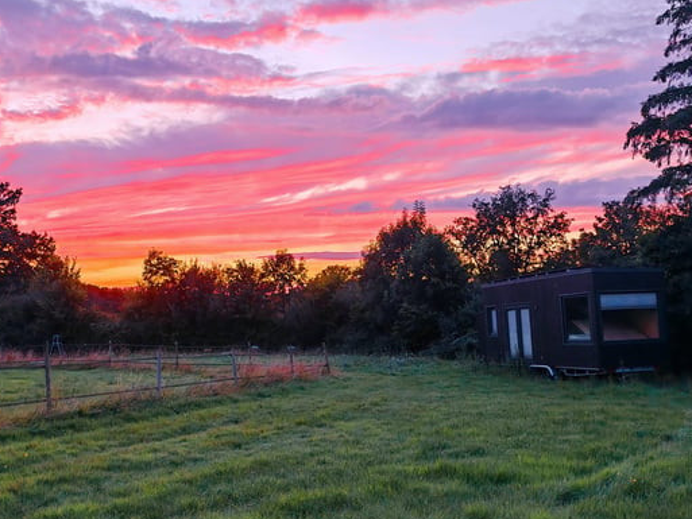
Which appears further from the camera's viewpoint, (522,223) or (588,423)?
(522,223)

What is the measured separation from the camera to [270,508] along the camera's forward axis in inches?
220

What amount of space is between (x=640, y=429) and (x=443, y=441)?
108 inches

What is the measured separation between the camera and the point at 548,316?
1712 cm

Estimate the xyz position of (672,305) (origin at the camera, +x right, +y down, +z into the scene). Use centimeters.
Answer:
(868, 123, 1925)

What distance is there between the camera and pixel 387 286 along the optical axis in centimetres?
3675

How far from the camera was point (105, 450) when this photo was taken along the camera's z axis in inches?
343

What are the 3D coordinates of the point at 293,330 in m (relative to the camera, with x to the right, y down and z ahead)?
(-3.14, 4.26, 41.98)

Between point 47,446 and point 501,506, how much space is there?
20.0 feet

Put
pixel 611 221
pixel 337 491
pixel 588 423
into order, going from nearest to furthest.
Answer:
pixel 337 491 → pixel 588 423 → pixel 611 221

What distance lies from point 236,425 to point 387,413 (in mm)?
2527

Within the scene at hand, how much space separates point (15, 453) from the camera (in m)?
8.48

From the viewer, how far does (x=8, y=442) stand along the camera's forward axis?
9276mm

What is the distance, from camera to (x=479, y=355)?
79.7 ft

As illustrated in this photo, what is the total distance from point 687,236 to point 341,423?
1300 cm

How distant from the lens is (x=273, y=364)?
1927cm

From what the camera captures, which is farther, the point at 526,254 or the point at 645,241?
the point at 526,254

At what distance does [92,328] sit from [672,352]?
1241 inches

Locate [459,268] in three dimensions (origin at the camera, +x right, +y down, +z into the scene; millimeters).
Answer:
(5380, 463, 34055)

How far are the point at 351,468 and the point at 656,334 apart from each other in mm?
11088

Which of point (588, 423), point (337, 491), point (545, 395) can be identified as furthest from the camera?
point (545, 395)

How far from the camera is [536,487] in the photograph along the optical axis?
6175mm

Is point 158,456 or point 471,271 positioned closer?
point 158,456
